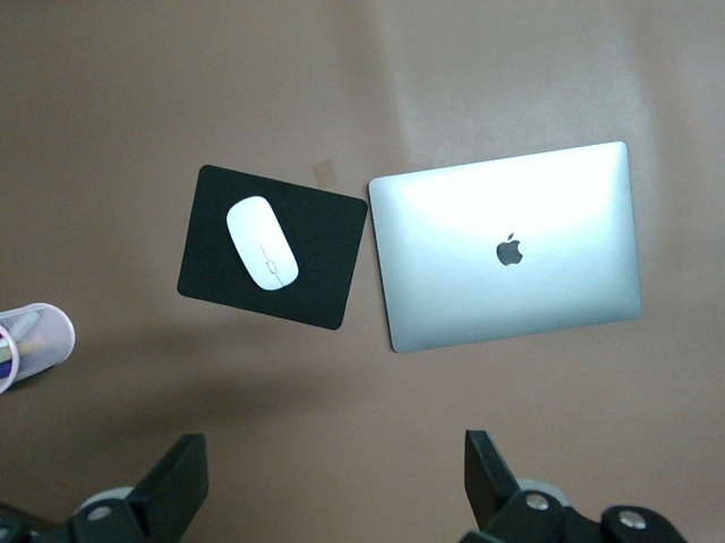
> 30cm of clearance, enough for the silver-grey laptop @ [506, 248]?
Yes.
